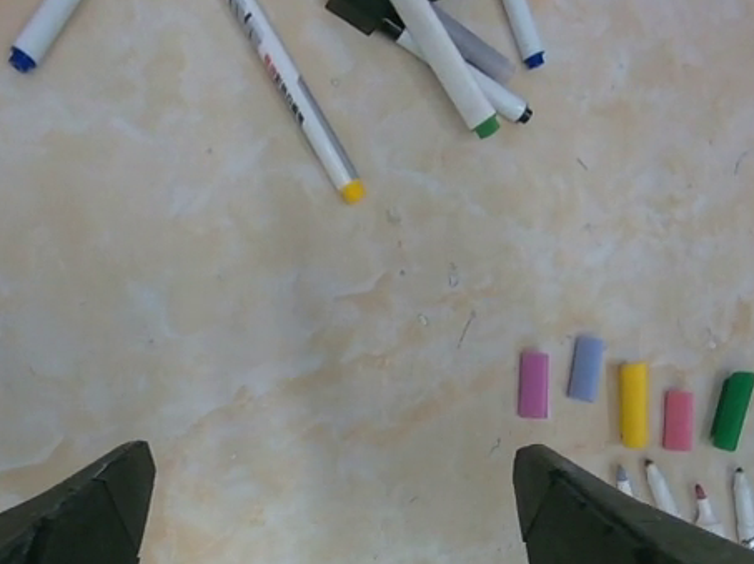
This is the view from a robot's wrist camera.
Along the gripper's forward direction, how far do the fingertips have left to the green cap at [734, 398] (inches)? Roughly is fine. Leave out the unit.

5

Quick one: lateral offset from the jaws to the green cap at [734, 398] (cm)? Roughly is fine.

right by 21

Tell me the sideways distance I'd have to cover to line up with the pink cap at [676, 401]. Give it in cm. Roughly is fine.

right by 17

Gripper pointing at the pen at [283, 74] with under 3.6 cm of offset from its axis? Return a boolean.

true

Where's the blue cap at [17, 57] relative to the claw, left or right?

left

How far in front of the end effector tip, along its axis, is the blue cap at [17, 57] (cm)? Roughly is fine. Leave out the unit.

16

